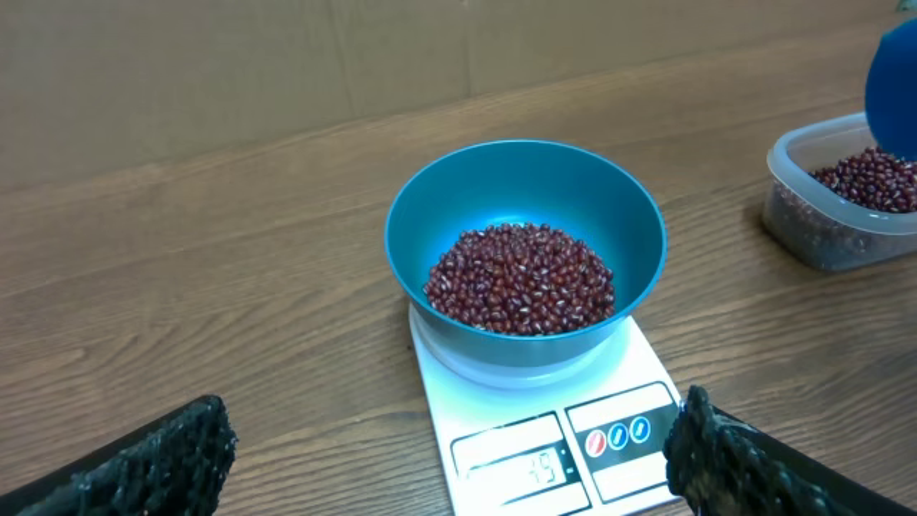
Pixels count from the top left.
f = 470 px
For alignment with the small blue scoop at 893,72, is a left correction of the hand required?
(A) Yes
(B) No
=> B
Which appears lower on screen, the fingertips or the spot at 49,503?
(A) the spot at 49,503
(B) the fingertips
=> A
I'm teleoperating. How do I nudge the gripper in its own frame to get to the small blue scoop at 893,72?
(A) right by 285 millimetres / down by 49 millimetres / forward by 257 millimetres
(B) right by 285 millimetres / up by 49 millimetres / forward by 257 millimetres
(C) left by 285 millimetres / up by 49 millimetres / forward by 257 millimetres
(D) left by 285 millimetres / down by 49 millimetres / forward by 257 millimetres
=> B
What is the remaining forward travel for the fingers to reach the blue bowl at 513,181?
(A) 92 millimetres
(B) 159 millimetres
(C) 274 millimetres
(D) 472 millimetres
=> C
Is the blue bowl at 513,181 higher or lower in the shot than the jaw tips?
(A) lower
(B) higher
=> B
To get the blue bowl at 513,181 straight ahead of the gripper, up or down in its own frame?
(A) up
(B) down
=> B
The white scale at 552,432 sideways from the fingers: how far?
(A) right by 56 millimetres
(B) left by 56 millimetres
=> A
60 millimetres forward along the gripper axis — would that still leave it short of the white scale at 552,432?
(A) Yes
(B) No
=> A
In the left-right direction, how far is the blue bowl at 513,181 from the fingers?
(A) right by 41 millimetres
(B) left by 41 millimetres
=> A
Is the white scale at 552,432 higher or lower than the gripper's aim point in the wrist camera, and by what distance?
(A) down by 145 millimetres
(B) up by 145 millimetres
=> A
